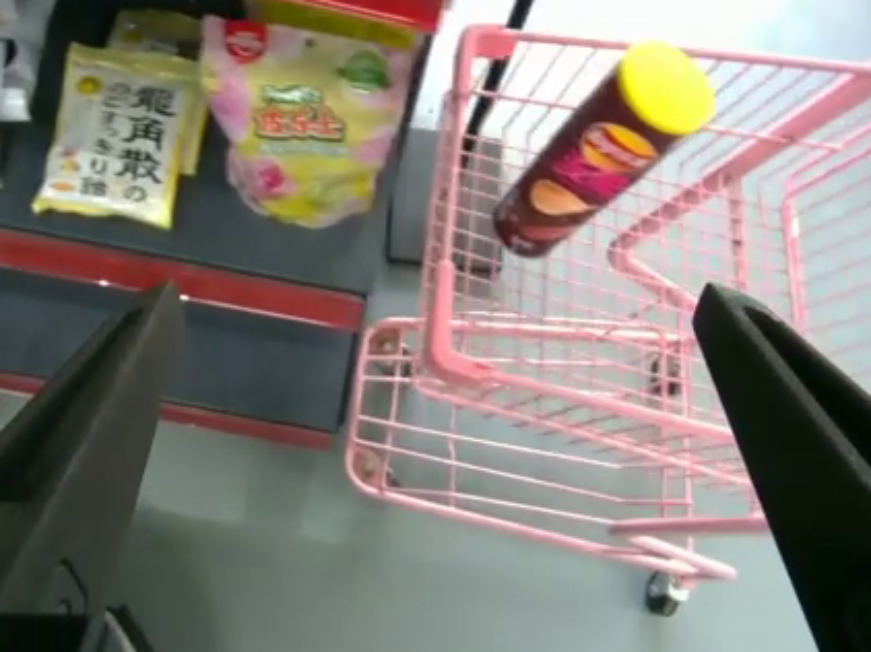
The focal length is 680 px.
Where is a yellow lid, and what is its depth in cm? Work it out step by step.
Position in the image: (663, 81)
Opposite edges: (627, 51), (702, 125)
Span in the image = sqrt((702 - 627)**2 + (125 - 51)**2) = 105 px
Physical span ~ 6.8 cm
Distance = focal length * physical span / span in the image = 680 * 6.8 / 105 = 44.0 cm
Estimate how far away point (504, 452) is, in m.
1.152
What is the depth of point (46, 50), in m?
0.713
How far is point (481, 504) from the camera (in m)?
1.111
